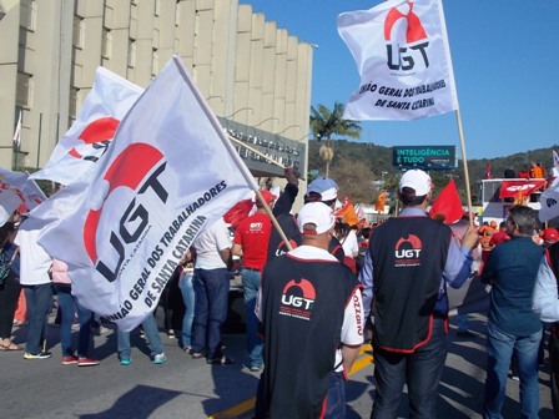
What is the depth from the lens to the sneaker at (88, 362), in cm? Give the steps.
Opposite edges: (76, 362), (99, 362)
Real size parallel to the image plane ~ 23.3 cm
Size in pixels = 99 - 76 = 23 px
Focal length ~ 660 px
Depth = focal length * real size / size in pixels = 660 * 23.3 / 23 = 668.6 cm
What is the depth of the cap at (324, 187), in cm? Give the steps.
Opposite edges: (307, 188), (338, 188)
Real size parallel to the image plane ~ 19.2 cm
Size in pixels = 338 - 307 = 31 px
Depth = focal length * real size / size in pixels = 660 * 19.2 / 31 = 408.8 cm
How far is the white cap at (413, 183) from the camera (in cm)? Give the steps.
Opposite edges: (398, 182), (431, 182)
Real size parallel to the image plane ~ 18.8 cm
Size in pixels = 431 - 398 = 33 px
Depth = focal length * real size / size in pixels = 660 * 18.8 / 33 = 376.0 cm
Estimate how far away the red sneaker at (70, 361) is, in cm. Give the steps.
Opposite edges: (61, 360), (77, 360)
Real size parallel to the image plane ~ 16.9 cm
Size in pixels = 77 - 61 = 16 px
Depth = focal length * real size / size in pixels = 660 * 16.9 / 16 = 697.1 cm
